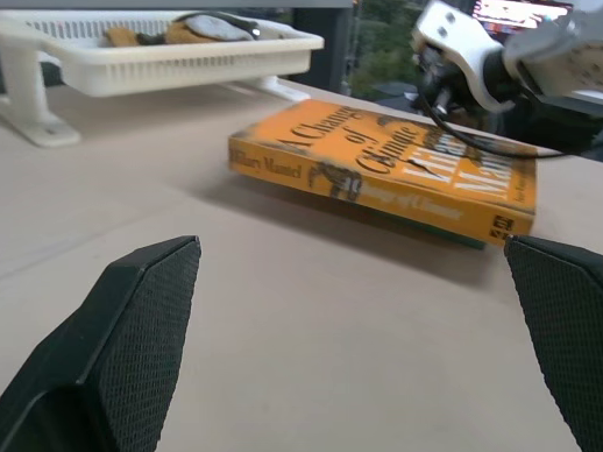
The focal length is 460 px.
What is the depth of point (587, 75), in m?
0.354
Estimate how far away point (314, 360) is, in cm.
25.4
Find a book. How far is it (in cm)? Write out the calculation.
Location: (397, 166)
Edges: (252, 125), (535, 204)
Span in the image = √((535 − 252)² + (204 − 125)²) = 294 px
Real span ≈ 23.8 cm
Depth = focal length × real span / span in the image = 460 × 23.8 / 294 = 37.2 cm
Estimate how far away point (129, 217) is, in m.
0.367
